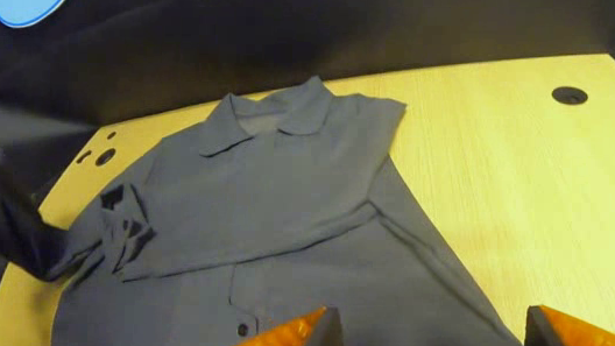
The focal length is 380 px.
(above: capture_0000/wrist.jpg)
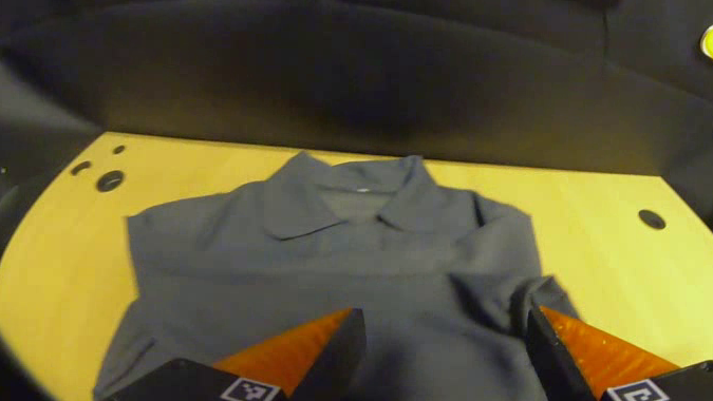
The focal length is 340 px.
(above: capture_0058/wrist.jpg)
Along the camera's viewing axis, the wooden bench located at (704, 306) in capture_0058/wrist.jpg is two hundred nineteen millimetres out.
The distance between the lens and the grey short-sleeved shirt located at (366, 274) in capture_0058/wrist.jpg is three hundred thirty-three millimetres.
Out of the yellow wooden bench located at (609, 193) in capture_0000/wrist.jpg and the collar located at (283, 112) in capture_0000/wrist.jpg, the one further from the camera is the collar.
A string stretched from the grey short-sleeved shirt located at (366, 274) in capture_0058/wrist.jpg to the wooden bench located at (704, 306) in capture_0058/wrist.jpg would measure four hundred four millimetres.
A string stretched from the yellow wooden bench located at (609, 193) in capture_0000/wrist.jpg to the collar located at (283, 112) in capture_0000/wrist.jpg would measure four hundred seventy-four millimetres.
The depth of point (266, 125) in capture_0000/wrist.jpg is five hundred seventy-four millimetres.
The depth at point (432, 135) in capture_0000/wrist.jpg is four hundred fifty-five millimetres.
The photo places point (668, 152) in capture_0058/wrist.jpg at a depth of three hundred seventy-six millimetres.
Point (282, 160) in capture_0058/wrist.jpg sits four hundred seventy millimetres from the camera.
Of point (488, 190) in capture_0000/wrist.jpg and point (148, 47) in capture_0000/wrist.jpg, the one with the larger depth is point (148, 47) in capture_0000/wrist.jpg.
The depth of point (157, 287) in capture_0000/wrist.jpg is three hundred eighty-two millimetres.
